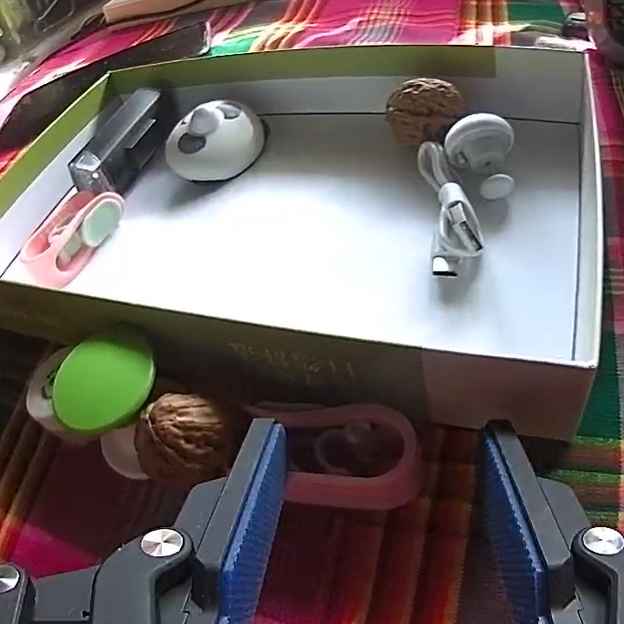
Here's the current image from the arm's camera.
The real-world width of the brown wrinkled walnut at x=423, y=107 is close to 3 centimetres.
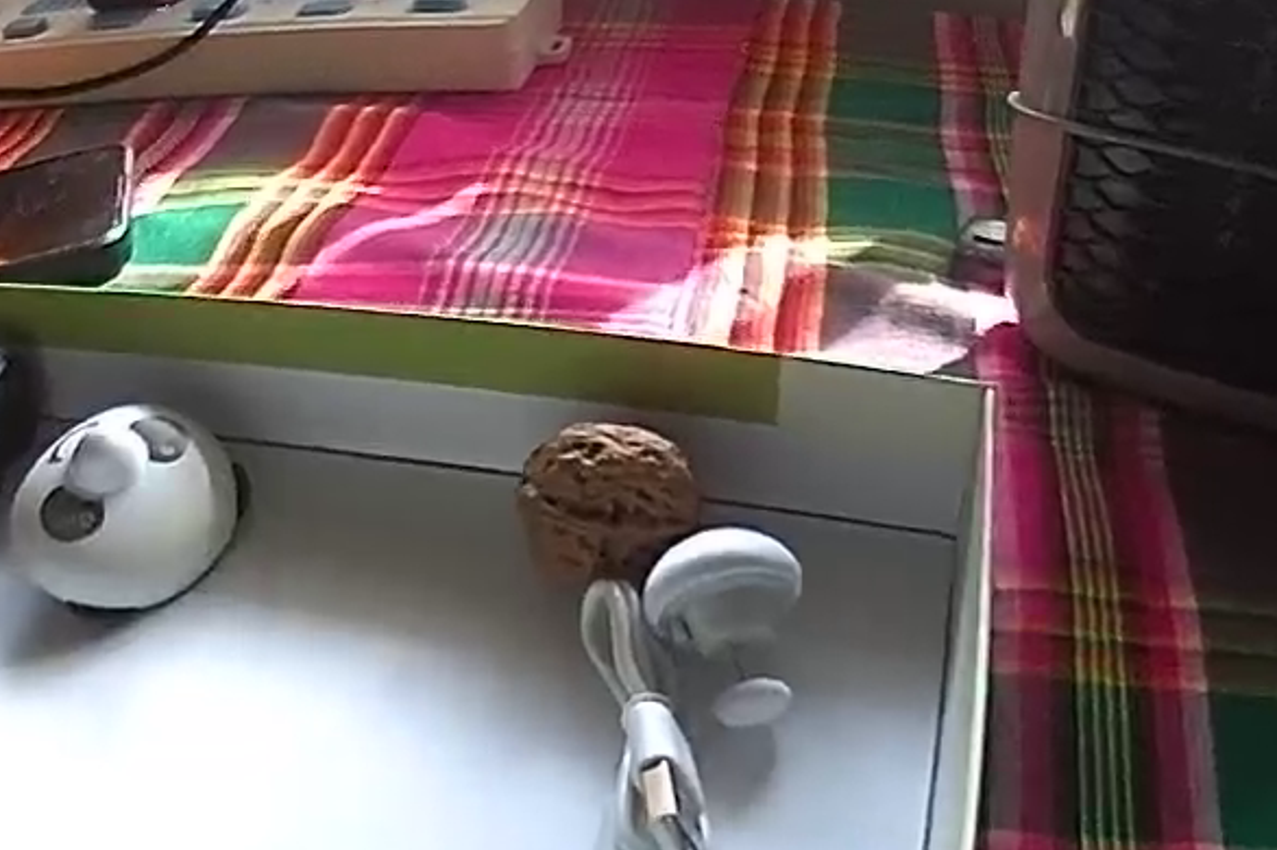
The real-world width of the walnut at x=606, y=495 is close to 3 centimetres.
